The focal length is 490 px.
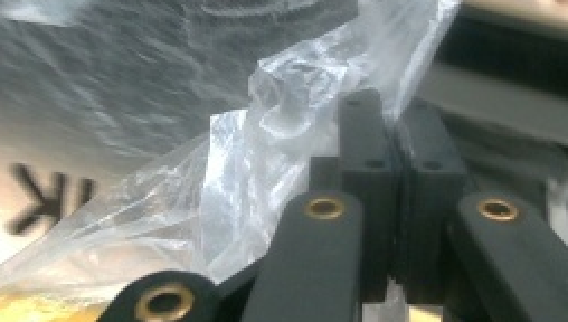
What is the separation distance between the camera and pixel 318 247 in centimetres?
6.6

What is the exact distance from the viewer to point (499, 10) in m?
0.92

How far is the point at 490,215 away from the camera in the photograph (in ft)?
0.22

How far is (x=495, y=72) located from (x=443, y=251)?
1.60 meters

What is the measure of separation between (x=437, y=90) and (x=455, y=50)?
0.15 meters

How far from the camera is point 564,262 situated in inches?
2.27

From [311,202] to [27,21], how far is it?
6.89 inches

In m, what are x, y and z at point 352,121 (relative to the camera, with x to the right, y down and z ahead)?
(0.014, -0.008, 0.096)

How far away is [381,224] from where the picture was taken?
0.267ft

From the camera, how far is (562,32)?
0.86 metres

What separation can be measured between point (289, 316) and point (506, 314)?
0.98 inches

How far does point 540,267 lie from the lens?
0.06m

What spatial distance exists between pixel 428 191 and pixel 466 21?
928mm

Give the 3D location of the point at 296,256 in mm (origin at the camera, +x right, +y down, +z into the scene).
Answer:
(2, 12, 64)

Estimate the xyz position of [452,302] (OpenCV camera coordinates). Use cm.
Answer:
(2.7, 2.2, 7.6)

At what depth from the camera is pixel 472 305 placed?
70 mm

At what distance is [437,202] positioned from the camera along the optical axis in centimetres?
7.6

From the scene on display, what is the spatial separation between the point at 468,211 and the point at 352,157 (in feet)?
0.07
